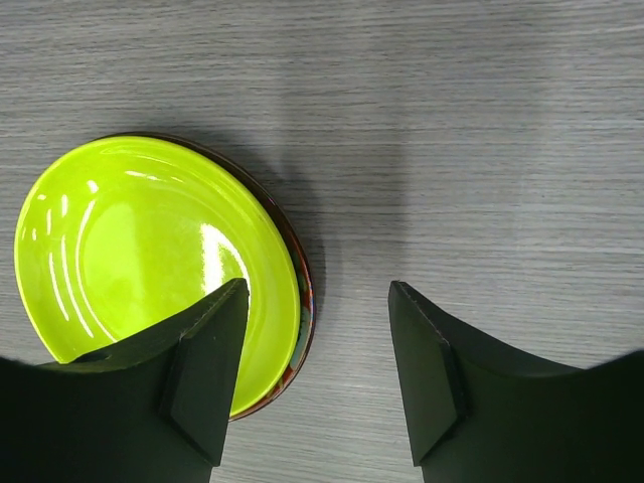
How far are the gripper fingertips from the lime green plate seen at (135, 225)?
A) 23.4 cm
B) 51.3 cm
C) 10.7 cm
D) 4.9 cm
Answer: C)
